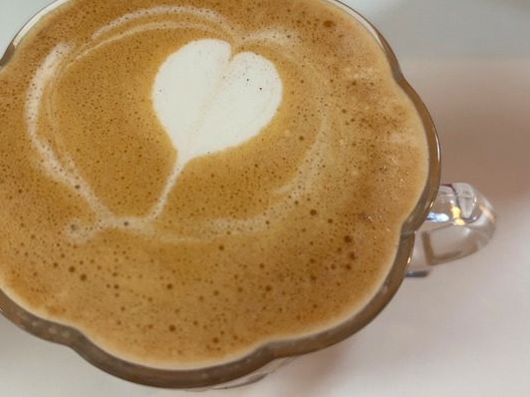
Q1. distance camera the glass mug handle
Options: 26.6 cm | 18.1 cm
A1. 18.1 cm

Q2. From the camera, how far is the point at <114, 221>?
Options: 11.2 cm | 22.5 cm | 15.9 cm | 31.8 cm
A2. 15.9 cm

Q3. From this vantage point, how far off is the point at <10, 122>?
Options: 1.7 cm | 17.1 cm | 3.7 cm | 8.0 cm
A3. 17.1 cm

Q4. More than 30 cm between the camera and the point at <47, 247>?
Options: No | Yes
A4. No

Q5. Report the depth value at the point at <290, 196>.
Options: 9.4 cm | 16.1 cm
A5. 16.1 cm

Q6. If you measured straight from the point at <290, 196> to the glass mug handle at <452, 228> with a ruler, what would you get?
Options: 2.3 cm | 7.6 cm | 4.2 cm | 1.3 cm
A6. 4.2 cm

